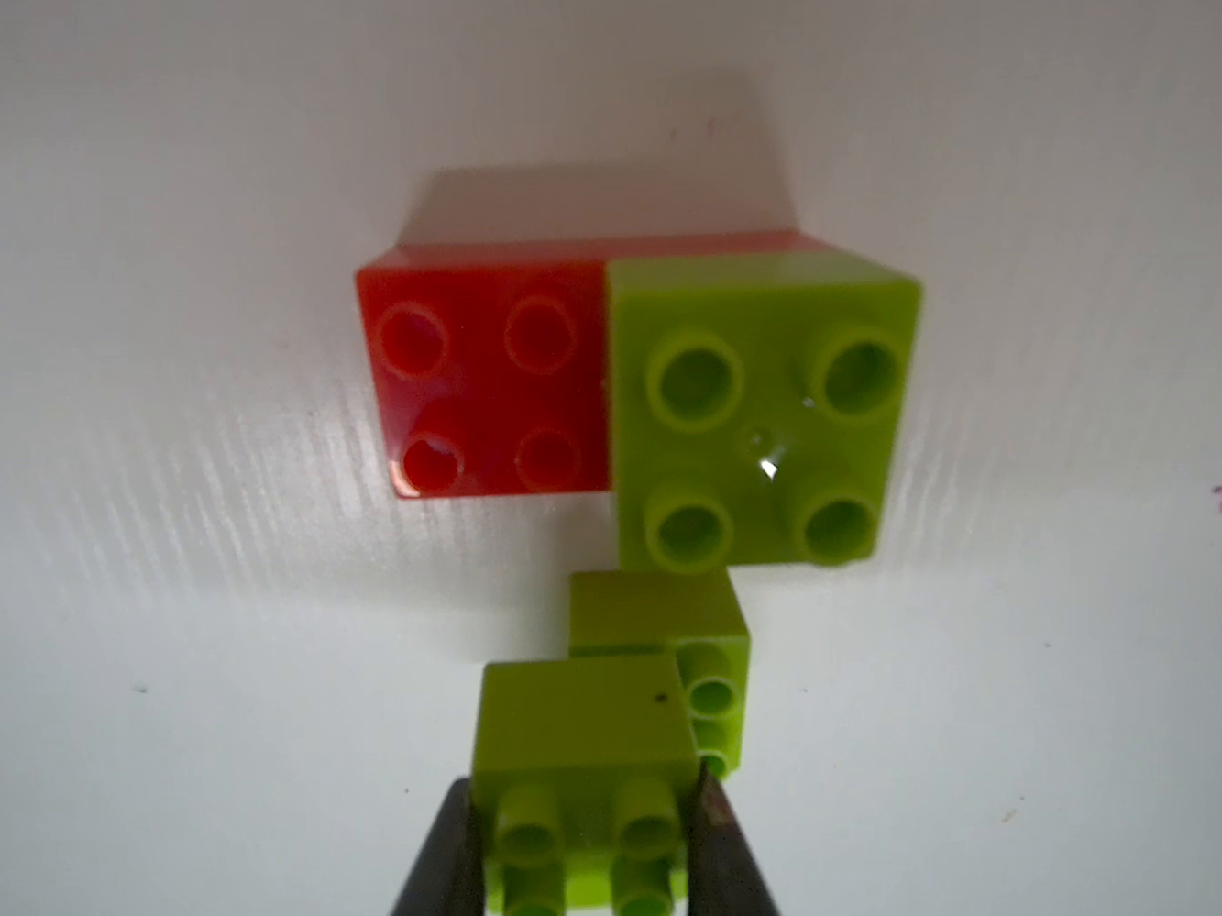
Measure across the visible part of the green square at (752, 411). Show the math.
Physical span ≈ 3.1 cm
Opposite edges: (611, 413), (901, 410)
Apparent span = √((901 − 611)² + (413 − 410)²) = 290 px
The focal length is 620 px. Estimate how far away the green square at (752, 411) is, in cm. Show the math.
Depth = focal length × physical span / apparent span = 620 × 3.1 / 290 = 6.6 cm
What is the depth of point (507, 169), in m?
0.093
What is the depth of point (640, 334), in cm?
6.3
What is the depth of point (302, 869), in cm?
15.1
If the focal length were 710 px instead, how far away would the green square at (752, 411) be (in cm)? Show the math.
Depth = focal length × physical span / apparent span = 710 × 3.1 / 290 = 7.6 cm
